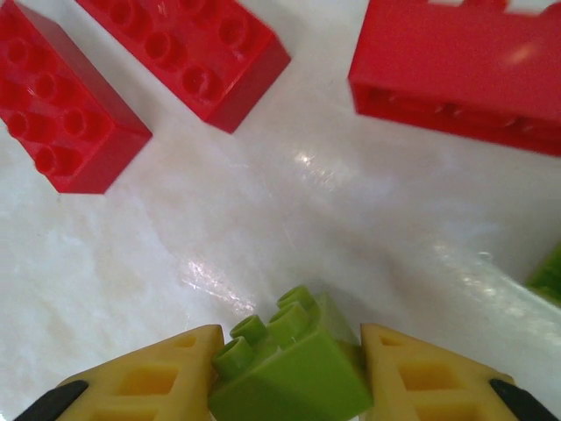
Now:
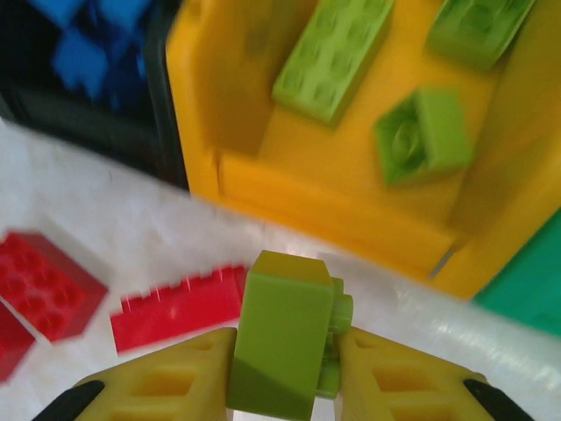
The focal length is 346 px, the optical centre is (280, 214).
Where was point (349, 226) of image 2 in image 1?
out of view
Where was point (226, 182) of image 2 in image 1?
out of view
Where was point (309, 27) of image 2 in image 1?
out of view
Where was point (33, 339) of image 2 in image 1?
[148, 132]
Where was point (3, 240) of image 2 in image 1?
out of view
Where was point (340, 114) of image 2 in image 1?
out of view
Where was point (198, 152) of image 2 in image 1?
out of view
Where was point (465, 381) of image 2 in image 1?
on the gripper
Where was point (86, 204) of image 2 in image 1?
out of view
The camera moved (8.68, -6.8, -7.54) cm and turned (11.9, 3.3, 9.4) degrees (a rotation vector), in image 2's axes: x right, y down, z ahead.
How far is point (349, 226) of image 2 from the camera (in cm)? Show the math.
Same point in image 1: out of view, so can't triangulate
Depth by eye ≈ 13.0 cm
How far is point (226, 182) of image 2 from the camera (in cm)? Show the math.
Same point in image 1: out of view, so can't triangulate
Depth by eye ≈ 14.1 cm
